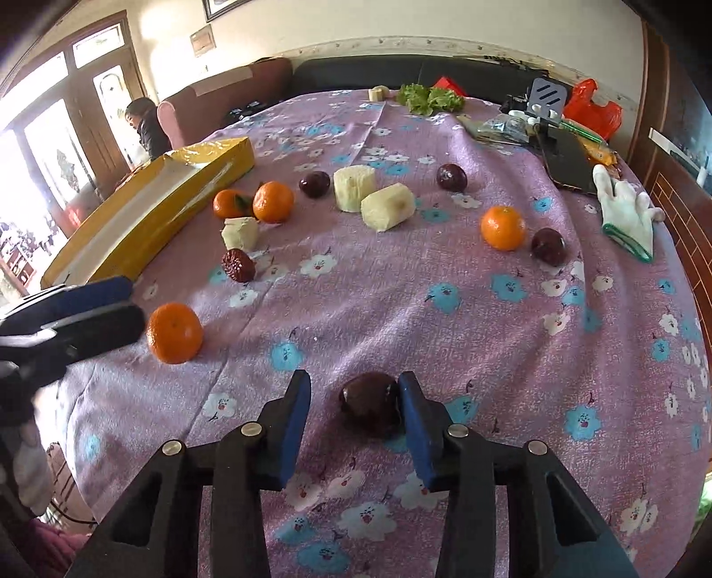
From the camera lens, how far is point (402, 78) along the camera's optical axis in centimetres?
104.7

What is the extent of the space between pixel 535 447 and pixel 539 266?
14.9 cm

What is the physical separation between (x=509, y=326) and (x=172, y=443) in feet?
0.552

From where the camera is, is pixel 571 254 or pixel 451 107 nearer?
pixel 571 254

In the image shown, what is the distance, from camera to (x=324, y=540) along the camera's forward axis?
0.086 m

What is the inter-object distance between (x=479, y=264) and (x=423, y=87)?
482 mm

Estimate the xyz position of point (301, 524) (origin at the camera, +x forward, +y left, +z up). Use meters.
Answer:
(0.091, 0.022, -0.096)

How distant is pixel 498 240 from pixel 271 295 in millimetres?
159

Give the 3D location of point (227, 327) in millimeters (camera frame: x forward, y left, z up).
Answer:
(161, 79, -13)

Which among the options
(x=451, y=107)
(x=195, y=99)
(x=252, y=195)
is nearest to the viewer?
(x=252, y=195)

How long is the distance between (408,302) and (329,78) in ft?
5.537

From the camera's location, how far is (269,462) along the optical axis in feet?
0.222

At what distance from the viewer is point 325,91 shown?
48.62 inches

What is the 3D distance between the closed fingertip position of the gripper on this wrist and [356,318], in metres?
0.040

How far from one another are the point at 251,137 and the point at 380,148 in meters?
0.249

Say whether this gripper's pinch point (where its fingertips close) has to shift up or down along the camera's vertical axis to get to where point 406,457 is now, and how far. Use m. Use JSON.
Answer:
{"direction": "down", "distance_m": 0.030}

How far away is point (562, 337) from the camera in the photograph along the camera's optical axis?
0.400 ft

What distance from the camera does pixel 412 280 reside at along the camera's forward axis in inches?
6.60

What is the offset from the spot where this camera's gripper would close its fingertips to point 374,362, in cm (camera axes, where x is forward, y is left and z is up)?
(0.7, -1.1, 0.9)

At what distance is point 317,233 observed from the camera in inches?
8.11

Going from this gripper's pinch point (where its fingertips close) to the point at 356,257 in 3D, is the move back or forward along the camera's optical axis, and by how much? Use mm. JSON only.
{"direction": "forward", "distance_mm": 56}

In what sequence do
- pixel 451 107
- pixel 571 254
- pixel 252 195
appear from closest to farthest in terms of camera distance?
pixel 571 254, pixel 252 195, pixel 451 107

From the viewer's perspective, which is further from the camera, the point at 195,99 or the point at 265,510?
the point at 195,99

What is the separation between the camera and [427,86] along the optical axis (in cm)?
100.9

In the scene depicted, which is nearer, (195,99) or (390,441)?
(390,441)

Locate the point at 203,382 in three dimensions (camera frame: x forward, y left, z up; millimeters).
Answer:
(139, 87, -44)

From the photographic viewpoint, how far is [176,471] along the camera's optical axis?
54 mm
